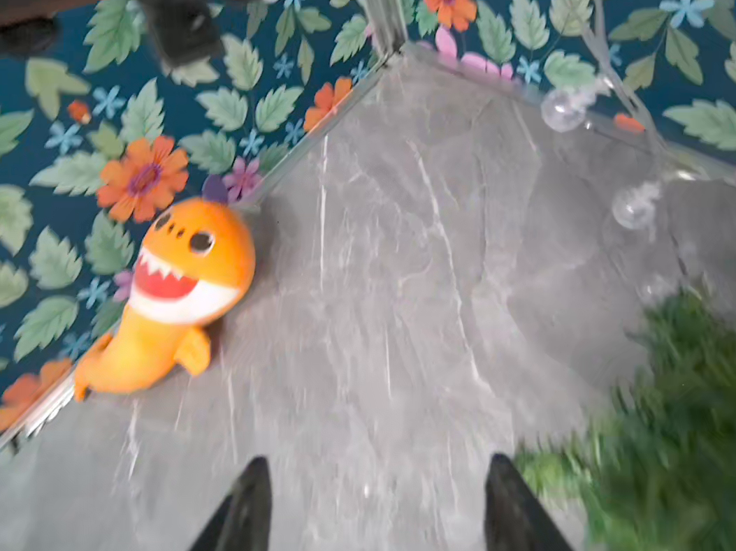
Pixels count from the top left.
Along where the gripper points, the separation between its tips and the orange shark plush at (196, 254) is 309 mm.
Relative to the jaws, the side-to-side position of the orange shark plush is 159 mm to the left.
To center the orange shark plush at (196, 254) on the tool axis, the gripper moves 159 mm to the left and 138 mm down.
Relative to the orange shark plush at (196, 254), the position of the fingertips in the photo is lower.
